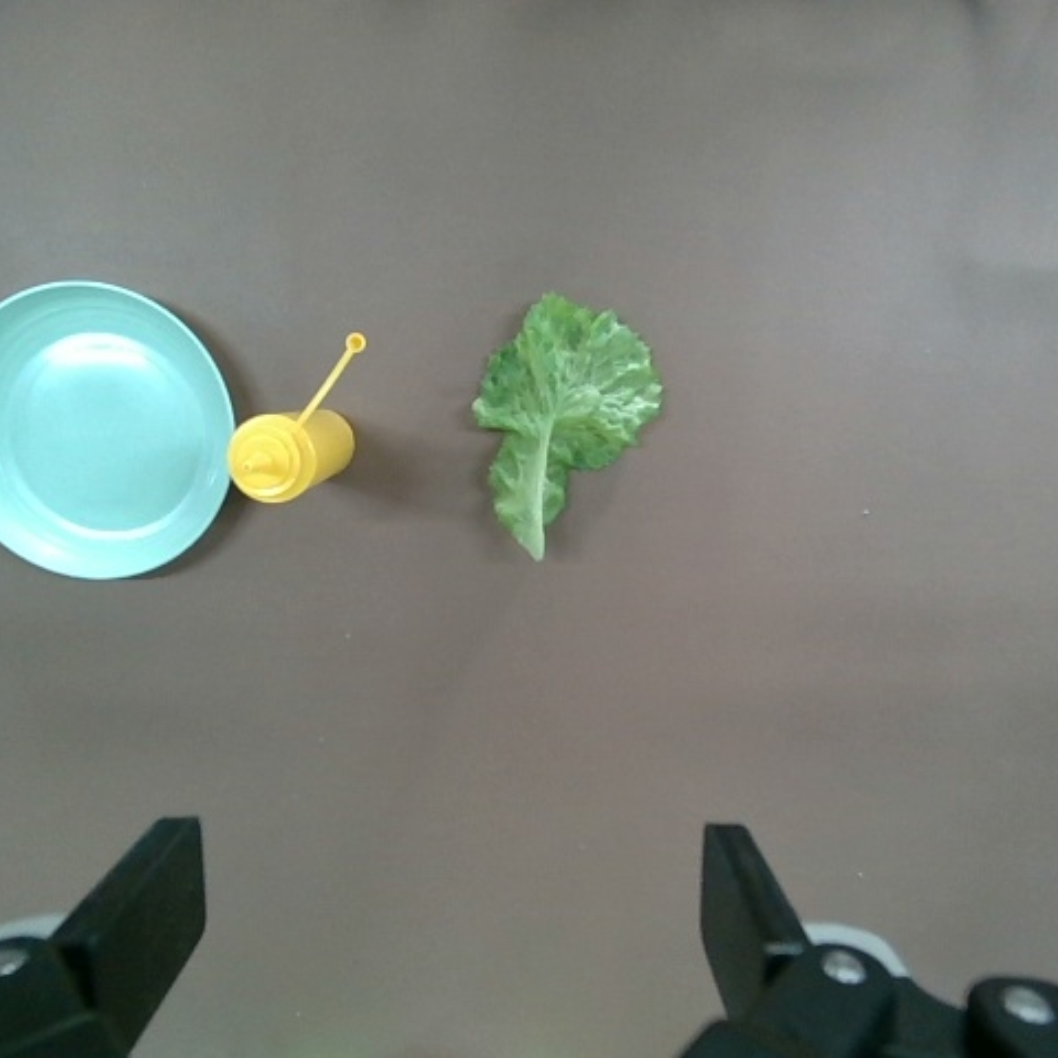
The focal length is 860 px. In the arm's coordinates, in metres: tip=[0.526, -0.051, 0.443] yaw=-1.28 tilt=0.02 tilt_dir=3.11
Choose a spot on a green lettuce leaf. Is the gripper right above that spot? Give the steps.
Green lettuce leaf: pixel (571, 391)
Where the gripper would land: (499, 533)
Gap right in the picture ≈ 0.051 m
Gap up in the picture ≈ 0.098 m
Picture right, in the arm's axes = (cos(yaw), sin(yaw)) = (cos(-1.28), sin(-1.28)) = (0.287, -0.958)
Picture up, in the arm's axes = (-sin(yaw), cos(yaw)) = (0.958, 0.287)
Move = gap right × picture right + gap up × picture up = 0.051 × (0.287, -0.958) + 0.098 × (0.958, 0.287) = (0.109, -0.021) m
Target = tip + move = (0.526, -0.051) + (0.109, -0.021) = (0.635, -0.072) m
Distance to move = √(0.109² + (-0.021)²) = 0.111 m
Lined up (within 0.02 m)? 0.111 ≥ 0.02, so no
